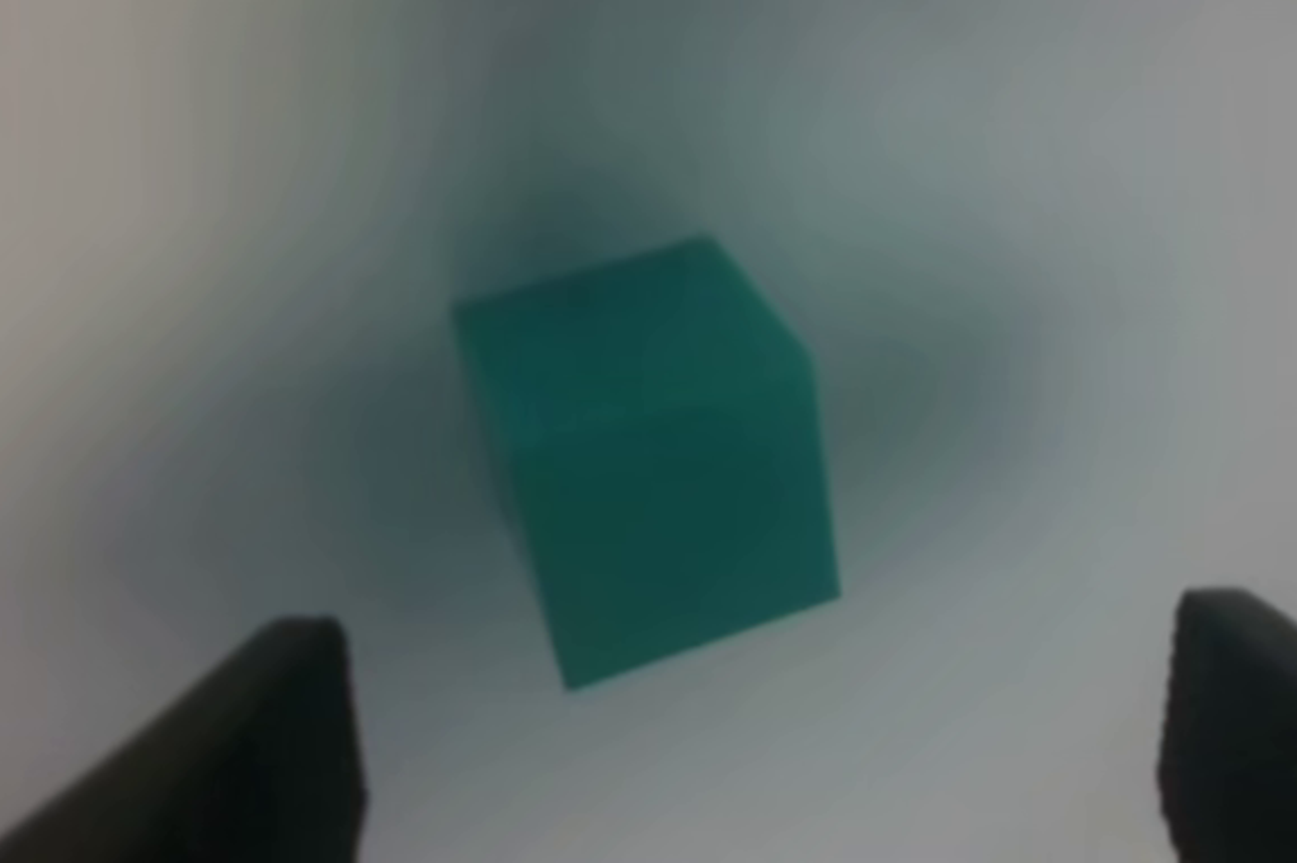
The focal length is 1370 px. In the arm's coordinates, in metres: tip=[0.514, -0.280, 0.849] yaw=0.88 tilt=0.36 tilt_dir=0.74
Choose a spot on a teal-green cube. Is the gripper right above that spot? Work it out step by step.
Teal-green cube: at (645, 398)
Spot straight below the gripper: (477, 268)
Error right in the picture ≈ 0.014 m
Error up in the picture ≈ -0.006 m
Picture right, in the arm's axes = (cos(yaw), sin(yaw)) = (cos(0.88), sin(0.88)) = (0.637, 0.771)
Picture up, in the arm's axes = (-sin(yaw), cos(yaw)) = (-0.771, 0.637)
Move = error right × picture right + error up × picture up = 0.014 × (0.637, 0.771) + (-0.006) × (-0.771, 0.637) = (0.014, 0.007) m
Target = tip + move = (0.514, -0.280) + (0.014, 0.007) = (0.528, -0.273) m
Distance to move = √(0.014² + 0.007²) = 0.016 m
Lined up (within 0.02 m)? 0.016 < 0.02, so yes
